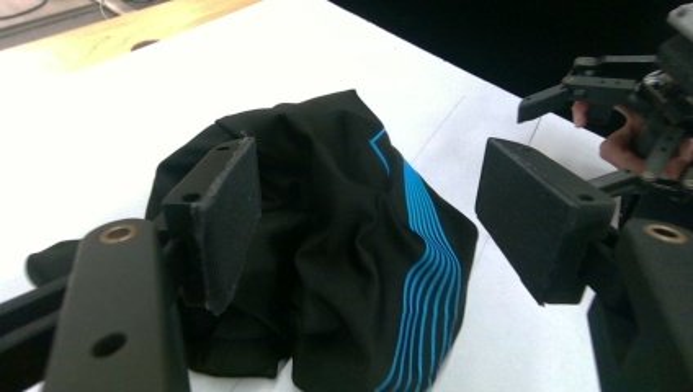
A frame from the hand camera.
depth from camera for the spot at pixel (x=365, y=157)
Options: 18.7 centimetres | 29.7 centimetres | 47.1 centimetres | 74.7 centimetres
18.7 centimetres
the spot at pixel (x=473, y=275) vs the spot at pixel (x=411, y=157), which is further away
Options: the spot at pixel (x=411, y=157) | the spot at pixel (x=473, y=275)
the spot at pixel (x=411, y=157)
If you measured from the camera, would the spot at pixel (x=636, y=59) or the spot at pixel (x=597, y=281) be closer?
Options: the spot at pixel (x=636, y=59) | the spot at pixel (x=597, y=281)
the spot at pixel (x=597, y=281)
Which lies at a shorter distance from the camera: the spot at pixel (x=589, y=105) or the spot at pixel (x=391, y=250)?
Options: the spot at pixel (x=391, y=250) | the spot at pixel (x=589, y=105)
the spot at pixel (x=391, y=250)
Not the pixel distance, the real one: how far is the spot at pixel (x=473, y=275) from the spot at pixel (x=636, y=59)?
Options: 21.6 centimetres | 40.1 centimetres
21.6 centimetres
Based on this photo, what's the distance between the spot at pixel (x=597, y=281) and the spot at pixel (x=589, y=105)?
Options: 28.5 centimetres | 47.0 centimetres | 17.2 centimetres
28.5 centimetres
